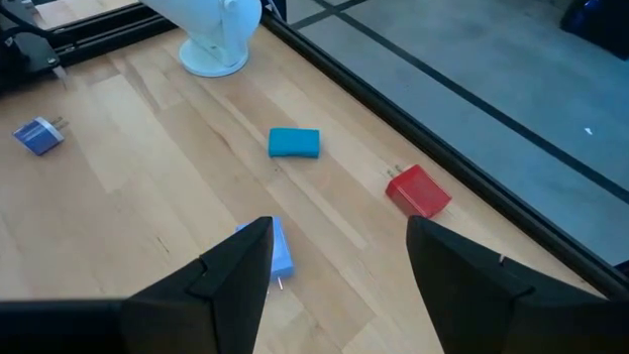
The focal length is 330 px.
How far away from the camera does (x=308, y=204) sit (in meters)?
0.375

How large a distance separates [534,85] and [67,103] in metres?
2.192

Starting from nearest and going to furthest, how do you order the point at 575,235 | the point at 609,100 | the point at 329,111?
the point at 329,111 → the point at 575,235 → the point at 609,100

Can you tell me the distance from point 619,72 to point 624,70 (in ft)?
0.138

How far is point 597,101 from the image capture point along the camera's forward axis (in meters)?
1.818

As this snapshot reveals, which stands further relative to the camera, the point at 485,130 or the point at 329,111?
the point at 485,130

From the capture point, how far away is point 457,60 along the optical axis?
1.961 meters

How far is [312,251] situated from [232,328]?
0.914 feet

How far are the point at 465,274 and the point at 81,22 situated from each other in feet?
2.124

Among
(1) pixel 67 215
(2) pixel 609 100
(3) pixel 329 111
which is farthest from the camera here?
(2) pixel 609 100

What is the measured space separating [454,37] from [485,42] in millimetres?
194

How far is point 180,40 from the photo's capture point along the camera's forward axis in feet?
1.741

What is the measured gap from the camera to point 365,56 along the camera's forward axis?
75.76 inches

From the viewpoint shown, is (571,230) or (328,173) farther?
(571,230)

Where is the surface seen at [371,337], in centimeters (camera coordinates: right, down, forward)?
(5.2, 14.7, 30.1)

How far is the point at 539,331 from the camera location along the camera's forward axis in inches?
2.07

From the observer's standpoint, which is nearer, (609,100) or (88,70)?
(88,70)

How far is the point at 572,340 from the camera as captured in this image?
4.7 cm

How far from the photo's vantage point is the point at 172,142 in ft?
1.355

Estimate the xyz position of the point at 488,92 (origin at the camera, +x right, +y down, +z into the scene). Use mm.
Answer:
(966, -472, 1807)

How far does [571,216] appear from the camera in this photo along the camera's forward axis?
1.384 metres

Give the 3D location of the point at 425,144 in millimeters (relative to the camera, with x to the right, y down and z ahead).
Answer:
(143, -42, 421)

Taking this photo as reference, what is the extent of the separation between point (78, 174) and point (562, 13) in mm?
3087
